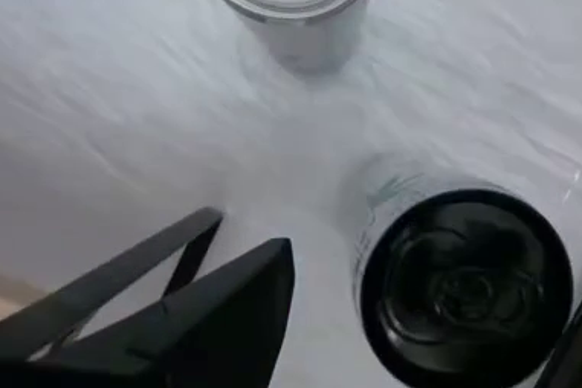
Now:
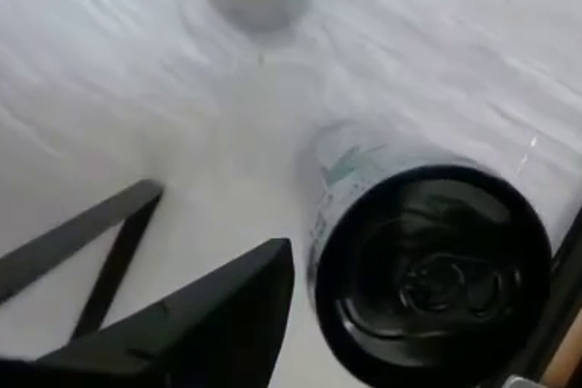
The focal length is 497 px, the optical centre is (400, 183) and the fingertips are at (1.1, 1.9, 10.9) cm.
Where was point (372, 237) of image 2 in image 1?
[409, 253]
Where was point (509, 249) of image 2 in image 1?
[532, 266]
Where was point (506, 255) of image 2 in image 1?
[529, 271]
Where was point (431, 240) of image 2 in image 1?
[462, 256]
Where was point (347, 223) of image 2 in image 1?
[387, 240]
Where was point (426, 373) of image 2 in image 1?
[459, 378]
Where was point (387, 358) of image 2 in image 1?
[423, 364]
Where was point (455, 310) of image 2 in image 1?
[484, 320]
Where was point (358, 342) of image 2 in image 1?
[398, 349]
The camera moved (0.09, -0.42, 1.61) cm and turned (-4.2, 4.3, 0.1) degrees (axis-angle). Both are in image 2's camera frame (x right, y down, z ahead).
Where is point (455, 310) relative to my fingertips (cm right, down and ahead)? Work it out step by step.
Same point in image 1: (484, 320)
Lens distortion: small
With the camera's turn undone = (484, 320) rotated by (4.2, -4.3, -0.1) degrees = (445, 280)
Parallax in y = 280 - 310 = -30 px
Pixels from centre = 280 - 183 = 97 px
Depth = (focal length * move down - pixels from centre * move ahead) / parallax = (497 * (-0.42) - 97 * 1.61) / (-30) = (-208.74 - 156.17) / (-30) = -364.91 / (-30) = 12.2 cm
Right of the camera = (x - centre x) * depth / focal length = (455 - 400) * 12.2 / 497 = 1.4 cm
Down from the camera = (y - centre y) * depth / focal length = (310 - 183) * 12.2 / 497 = 3.1 cm
From the fingertips = (right, down, depth) - fingertips = (1.4, 3.1, 12.2) - (1.1, 1.9, 10.9) = (0.3, 1.2, 1.3) cm
Is that point where the fingertips would close? maybe
